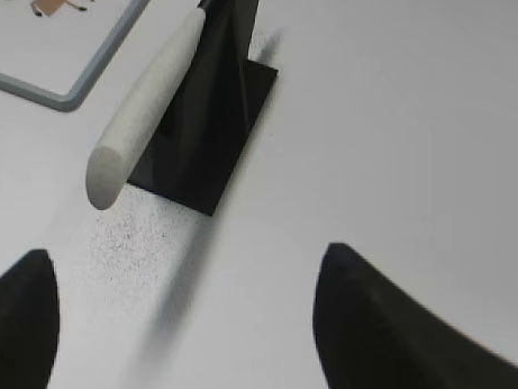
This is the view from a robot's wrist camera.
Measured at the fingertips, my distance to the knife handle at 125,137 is 140 mm.
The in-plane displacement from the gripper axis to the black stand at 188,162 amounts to 3 mm to the right and 83 mm down.
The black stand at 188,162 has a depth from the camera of 398 mm.
